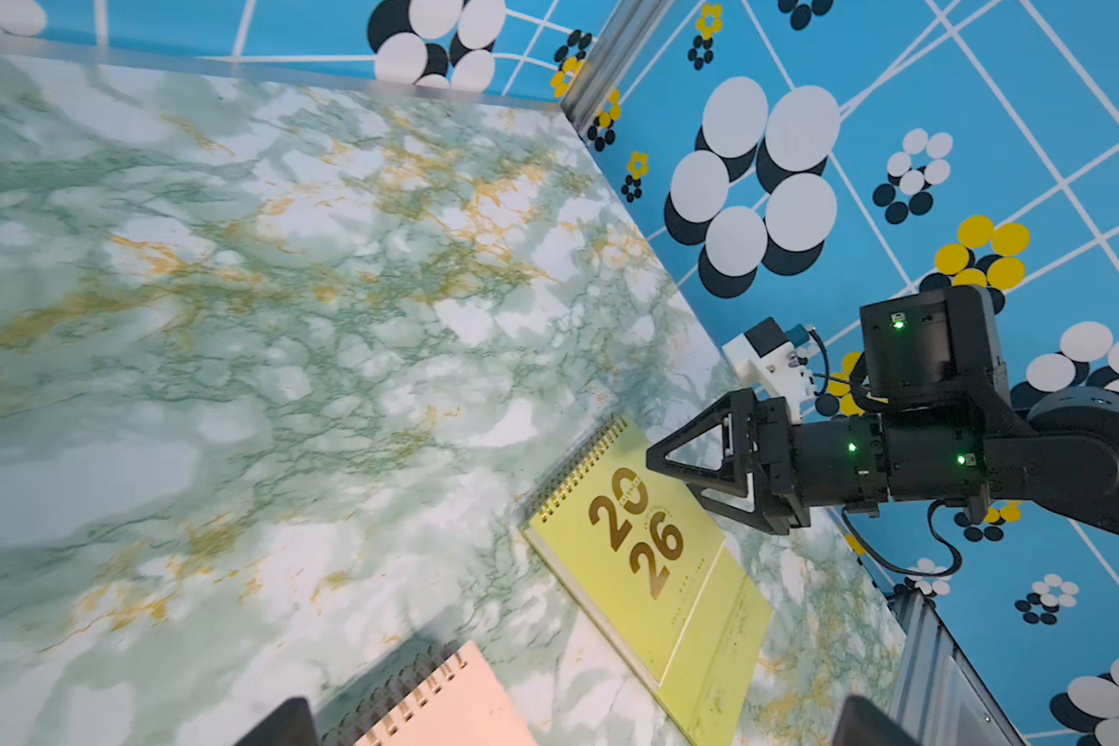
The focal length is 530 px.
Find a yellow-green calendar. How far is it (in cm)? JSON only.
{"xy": [621, 530], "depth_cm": 39.9}
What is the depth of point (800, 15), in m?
0.559
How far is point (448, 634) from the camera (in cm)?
30.4
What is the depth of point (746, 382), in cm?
42.7
